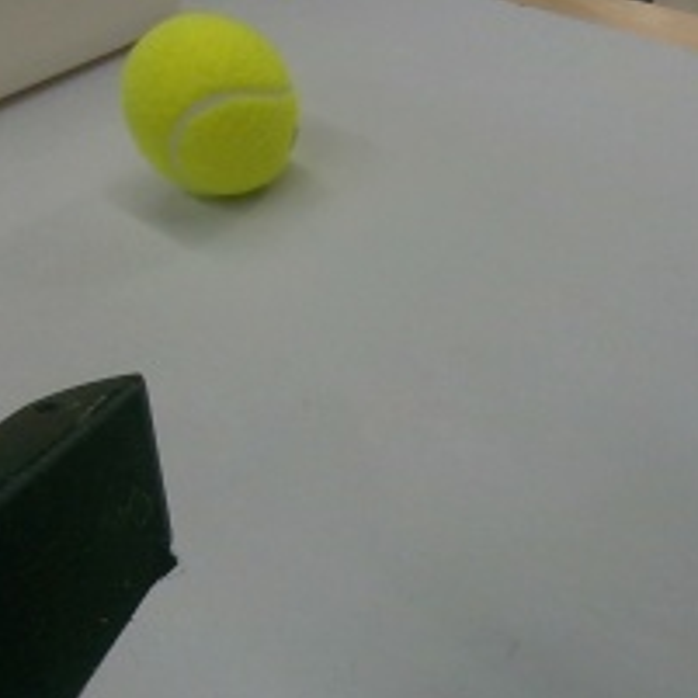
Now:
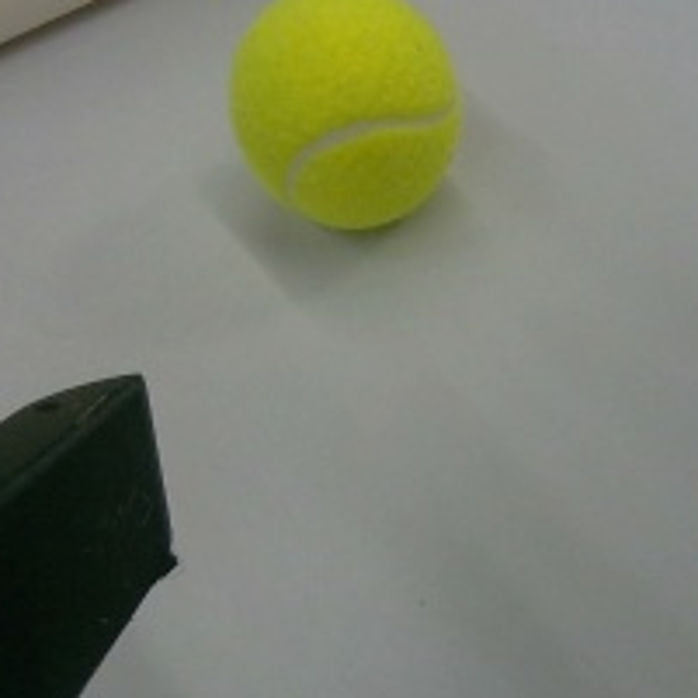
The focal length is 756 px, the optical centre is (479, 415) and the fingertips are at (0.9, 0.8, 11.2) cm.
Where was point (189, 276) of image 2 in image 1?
[100, 247]
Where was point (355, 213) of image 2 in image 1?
[227, 174]
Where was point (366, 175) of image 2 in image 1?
[229, 135]
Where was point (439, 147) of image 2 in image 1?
[284, 117]
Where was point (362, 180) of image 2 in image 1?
[227, 140]
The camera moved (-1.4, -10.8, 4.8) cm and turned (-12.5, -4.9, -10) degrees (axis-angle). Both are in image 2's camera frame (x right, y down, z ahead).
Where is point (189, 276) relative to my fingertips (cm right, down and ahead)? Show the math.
Match in image 1: (100, 247)
Lens distortion: small
Without the rotation = (100, 247) rotated by (12.5, 4.9, 10) degrees = (200, 10)
Disparity in y = 10 - 276 = -266 px
Pixels from centre = 10 - 415 = -405 px
Depth = (focal length * move down - pixels from centre * move ahead) / disparity = (756 * (-10.8) - (-405) * 4.8) / (-266) = (-8164.8 - (-1944)) / (-266) = -6220.8 / (-266) = 23.4 cm
Right of the camera = (x - centre x) * depth / focal length = (189 - 479) * 23.4 / 756 = -9.0 cm
Down from the camera = (y - centre y) * depth / focal length = (276 - 415) * 23.4 / 756 = -4.3 cm
Offset = (right, down, depth) - fingertips = (-9.0, -4.3, 23.4) - (0.9, 0.8, 11.2) = (-9.9, -5.1, 12.2) cm
Between the fingers? no
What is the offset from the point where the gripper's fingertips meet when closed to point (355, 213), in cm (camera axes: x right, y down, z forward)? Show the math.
Match in image 1: (227, 174)
Lens distortion: small
Without the rotation = (227, 174) rotated by (12.5, 4.9, 10) degrees = (338, -55)
Disparity in y = -55 - 213 = -268 px
Pixels from centre = -55 - 415 = -470 px
Depth = (focal length * move down - pixels from centre * move ahead) / disparity = (756 * (-10.8) - (-470) * 4.8) / (-268) = (-8164.8 - (-2256)) / (-268) = -5908.8 / (-268) = 22.0 cm
Right of the camera = (x - centre x) * depth / focal length = (355 - 479) * 22.0 / 756 = -3.6 cm
Down from the camera = (y - centre y) * depth / focal length = (213 - 415) * 22.0 / 756 = -5.9 cm
Offset = (right, down, depth) - fingertips = (-3.6, -5.9, 22.0) - (0.9, 0.8, 11.2) = (-4.5, -6.7, 10.8) cm
Between the fingers? no
